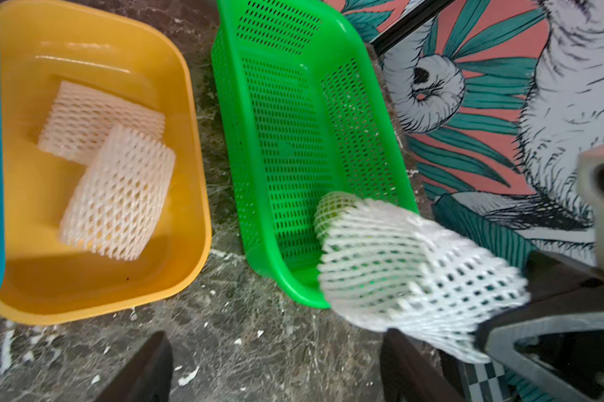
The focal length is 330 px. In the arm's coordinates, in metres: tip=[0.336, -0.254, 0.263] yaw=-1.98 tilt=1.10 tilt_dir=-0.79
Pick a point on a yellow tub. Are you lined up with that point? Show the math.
Yellow tub: pixel (70, 41)
Where the gripper would land, going straight down: (94, 352)
Error right in the image ≈ -0.089 m
Error up in the image ≈ 0.245 m
Image right, in the arm's axes = (cos(yaw), sin(yaw)) = (cos(-1.98), sin(-1.98)) = (-0.398, -0.917)
Image up, in the arm's axes = (-sin(yaw), cos(yaw)) = (0.917, -0.398)
Move = error right × image right + error up × image up = -0.089 × (-0.398, -0.917) + 0.245 × (0.917, -0.398) = (0.260, -0.016) m
New position = tip + move = (0.336, -0.254) + (0.260, -0.016) = (0.596, -0.270) m
Length of the move = √(0.260² + (-0.016)²) = 0.260 m
Lined up (within 0.02 m)? 0.260 ≥ 0.02, so no
